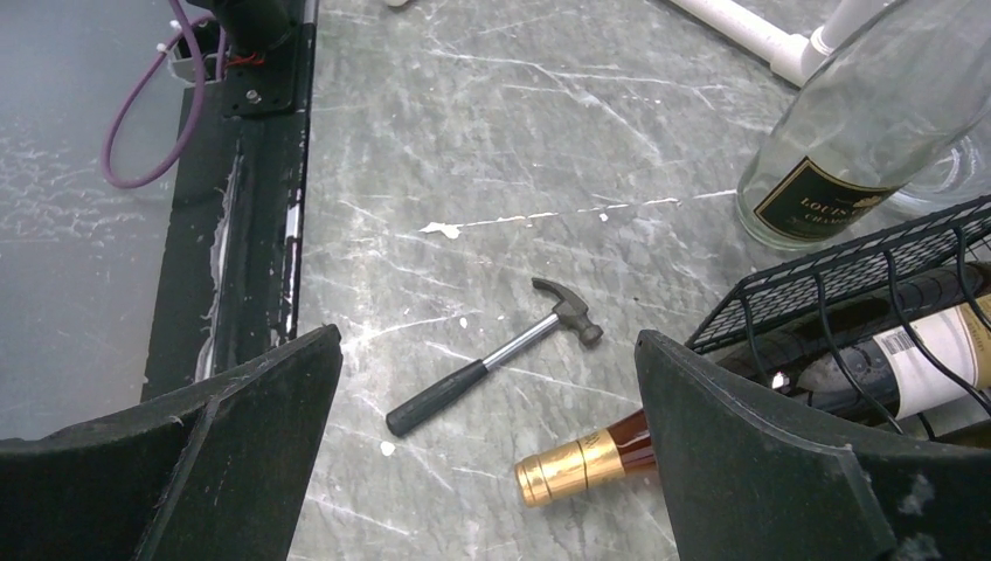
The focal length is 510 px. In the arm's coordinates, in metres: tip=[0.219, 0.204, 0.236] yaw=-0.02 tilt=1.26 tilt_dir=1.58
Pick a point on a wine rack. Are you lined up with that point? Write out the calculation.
Wine rack: at (834, 275)
Going straight down, the gripper lands at: (523, 427)
Gap right in the image ≈ 0.173 m
Gap up in the image ≈ 0.064 m
Image right, in the arm's axes = (cos(yaw), sin(yaw)) = (cos(-0.02), sin(-0.02)) = (1.000, -0.020)
Image up, in the arm's axes = (-sin(yaw), cos(yaw)) = (0.020, 1.000)
Move = gap right × image right + gap up × image up = 0.173 × (1.000, -0.020) + 0.064 × (0.020, 1.000) = (0.174, 0.061) m
Goal = tip + move = (0.219, 0.204) + (0.174, 0.061) = (0.393, 0.265) m
Distance to move = √(0.174² + 0.061²) = 0.184 m
Lined up (within 0.02 m)? 0.184 ≥ 0.02, so no
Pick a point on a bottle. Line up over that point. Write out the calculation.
Bottle: at (889, 104)
Going straight down, the gripper lands at: (523, 427)
Gap right in the image ≈ 0.197 m
Gap up in the image ≈ 0.142 m
Image right, in the arm's axes = (cos(yaw), sin(yaw)) = (cos(-0.02), sin(-0.02)) = (1.000, -0.020)
Image up, in the arm's axes = (-sin(yaw), cos(yaw)) = (0.020, 1.000)
Move = gap right × image right + gap up × image up = 0.197 × (1.000, -0.020) + 0.142 × (0.020, 1.000) = (0.200, 0.138) m
Goal = tip + move = (0.219, 0.204) + (0.200, 0.138) = (0.419, 0.342) m
Distance to move = √(0.200² + 0.138²) = 0.243 m
Lined up before moving (within 0.02 m)? 0.243 ≥ 0.02, so no
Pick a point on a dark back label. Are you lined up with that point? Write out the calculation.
Dark back label: at (813, 205)
Going straight down, the gripper lands at: (523, 427)
Gap right in the image ≈ 0.191 m
Gap up in the image ≈ 0.127 m
Image right, in the arm's axes = (cos(yaw), sin(yaw)) = (cos(-0.02), sin(-0.02)) = (1.000, -0.020)
Image up, in the arm's axes = (-sin(yaw), cos(yaw)) = (0.020, 1.000)
Move = gap right × image right + gap up × image up = 0.191 × (1.000, -0.020) + 0.127 × (0.020, 1.000) = (0.194, 0.123) m
Goal = tip + move = (0.219, 0.204) + (0.194, 0.123) = (0.413, 0.327) m
Distance to move = √(0.194² + 0.123²) = 0.230 m
Lined up (within 0.02 m)? 0.230 ≥ 0.02, so no
